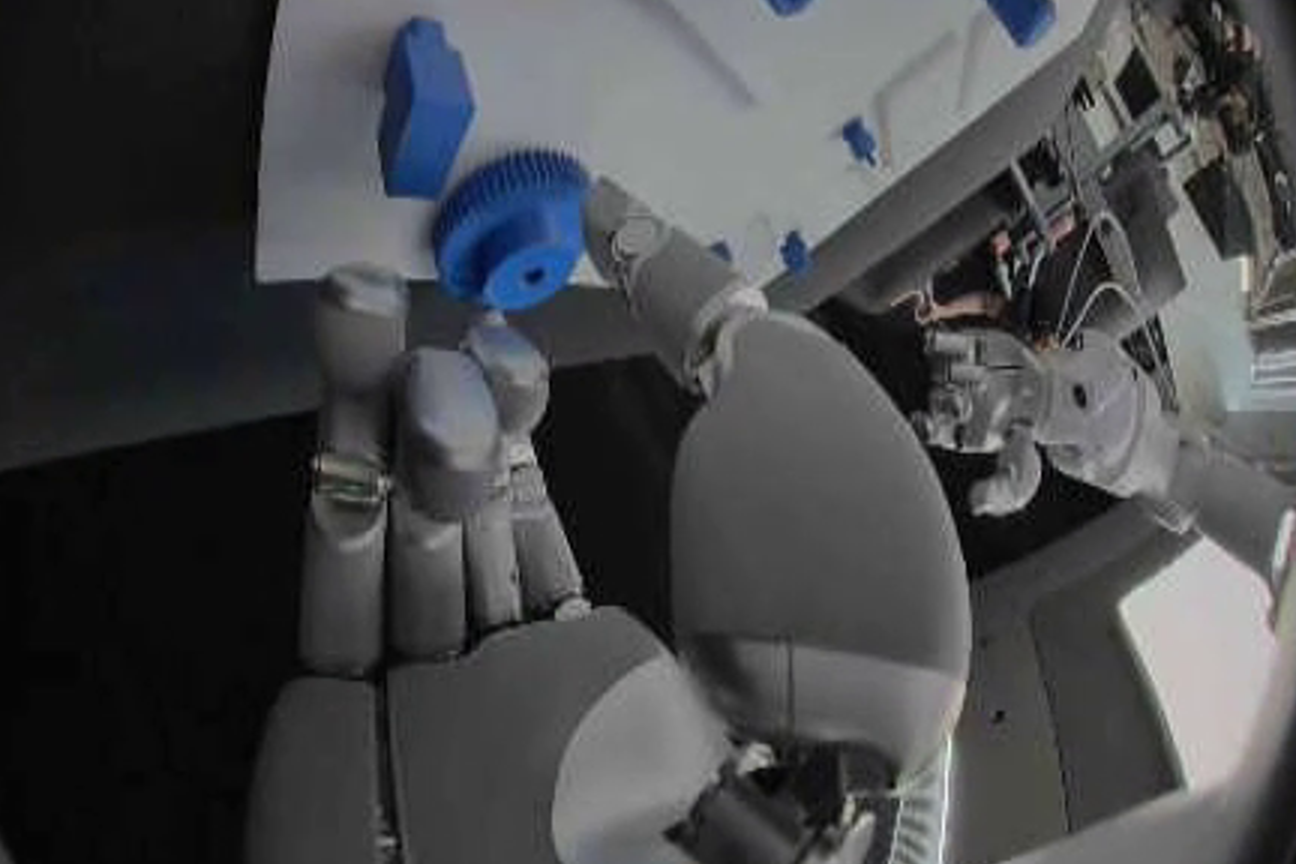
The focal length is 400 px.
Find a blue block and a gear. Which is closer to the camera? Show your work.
Blue block: pixel (424, 109), depth ≈ 6.1 cm
Gear: pixel (505, 229), depth ≈ 12.0 cm
Compare the depths: 6.1 < 12.0
Closer: blue block
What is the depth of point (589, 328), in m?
0.290
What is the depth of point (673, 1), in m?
0.075
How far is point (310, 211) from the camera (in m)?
0.095
